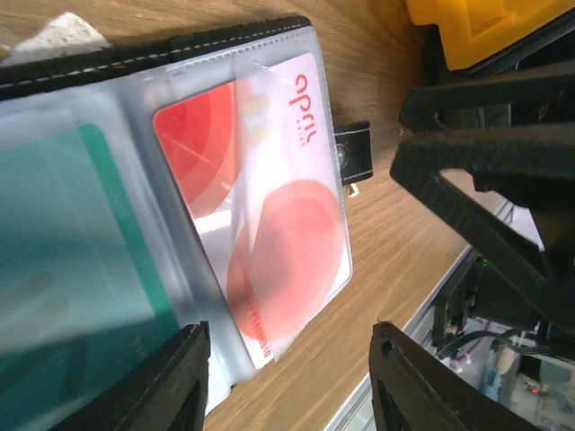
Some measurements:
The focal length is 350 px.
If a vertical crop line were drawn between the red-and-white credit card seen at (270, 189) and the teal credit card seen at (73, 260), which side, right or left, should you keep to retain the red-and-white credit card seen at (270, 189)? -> right
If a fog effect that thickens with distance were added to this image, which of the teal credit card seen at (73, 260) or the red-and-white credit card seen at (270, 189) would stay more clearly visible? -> the teal credit card
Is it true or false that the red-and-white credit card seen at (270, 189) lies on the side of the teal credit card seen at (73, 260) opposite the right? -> false
